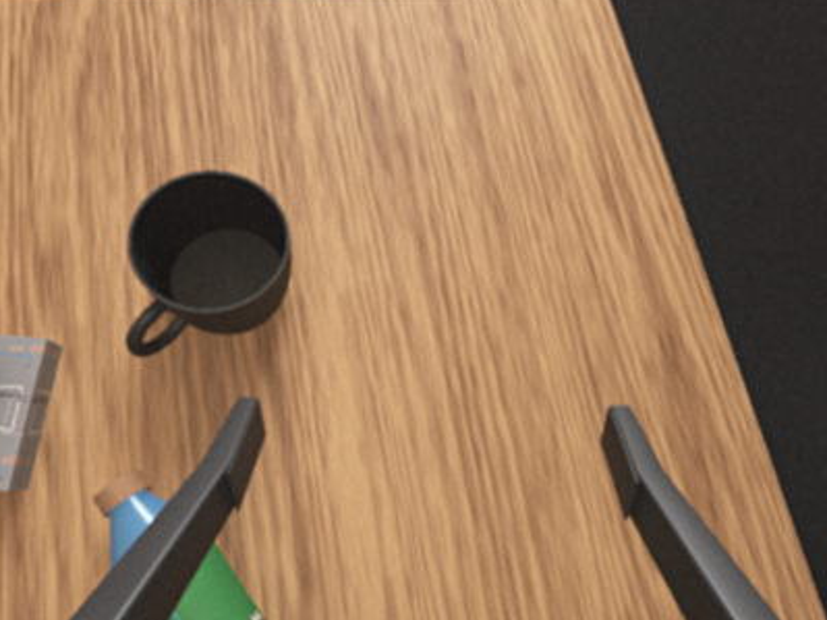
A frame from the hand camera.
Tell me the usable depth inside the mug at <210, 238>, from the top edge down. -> ~3.0 inches
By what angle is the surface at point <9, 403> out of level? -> ~0 deg
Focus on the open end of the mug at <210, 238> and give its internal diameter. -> ~3.7 inches
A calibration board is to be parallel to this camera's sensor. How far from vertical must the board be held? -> ~71 deg
